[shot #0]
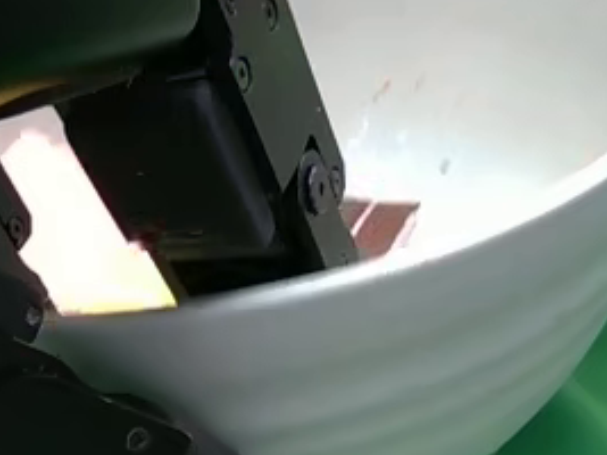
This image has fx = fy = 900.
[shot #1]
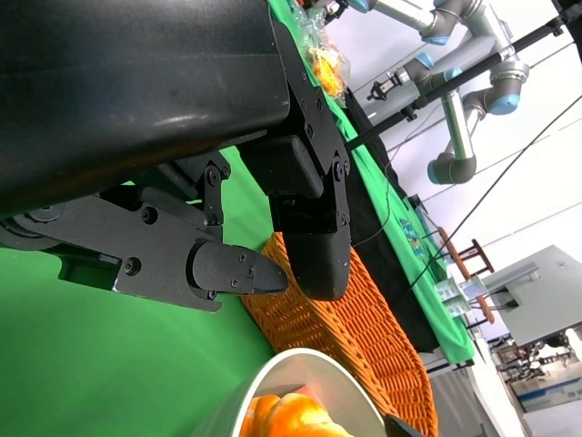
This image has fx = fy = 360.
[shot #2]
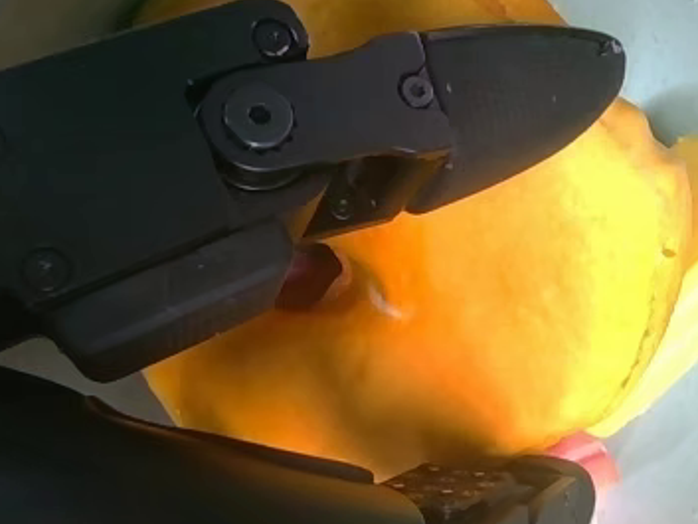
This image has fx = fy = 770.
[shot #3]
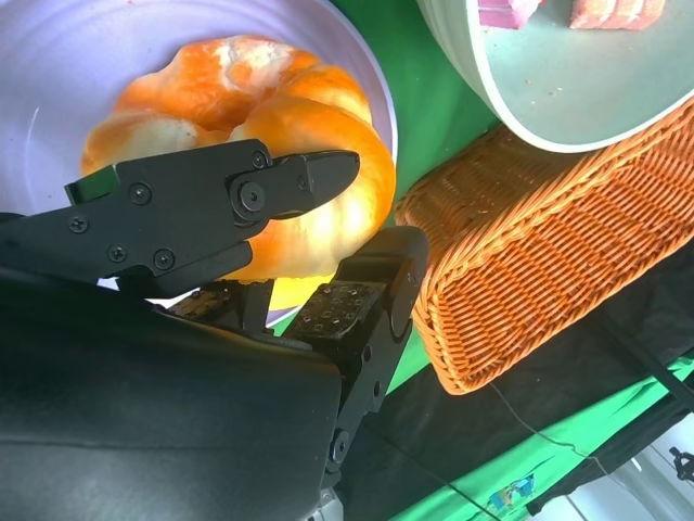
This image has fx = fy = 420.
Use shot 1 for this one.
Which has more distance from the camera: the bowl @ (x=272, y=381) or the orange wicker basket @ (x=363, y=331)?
orange wicker basket
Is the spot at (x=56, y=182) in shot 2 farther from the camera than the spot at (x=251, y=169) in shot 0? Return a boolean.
False
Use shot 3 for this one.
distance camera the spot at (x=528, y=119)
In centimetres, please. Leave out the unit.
18.2
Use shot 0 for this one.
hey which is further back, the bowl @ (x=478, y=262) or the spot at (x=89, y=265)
spot at (x=89, y=265)
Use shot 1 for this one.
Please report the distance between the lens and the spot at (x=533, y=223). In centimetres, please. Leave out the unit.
181.6
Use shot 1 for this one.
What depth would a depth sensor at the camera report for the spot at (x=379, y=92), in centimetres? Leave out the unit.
140.7
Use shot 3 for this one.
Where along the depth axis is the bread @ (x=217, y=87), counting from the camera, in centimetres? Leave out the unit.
15.9
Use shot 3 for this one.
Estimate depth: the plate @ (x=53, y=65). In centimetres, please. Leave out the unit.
14.9
